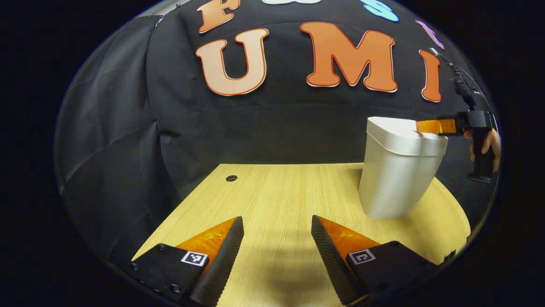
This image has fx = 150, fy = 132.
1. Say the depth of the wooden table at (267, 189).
559 millimeters
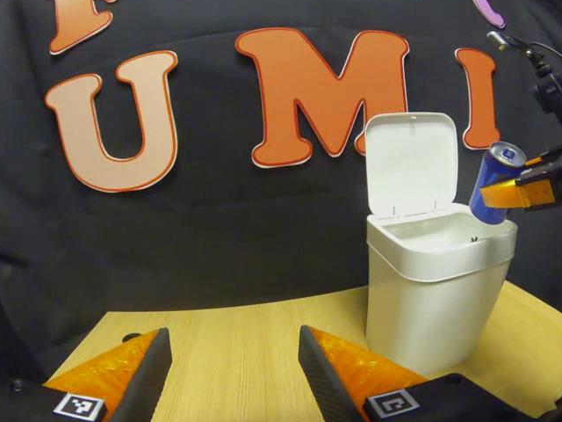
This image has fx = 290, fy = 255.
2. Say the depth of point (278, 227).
595 millimeters
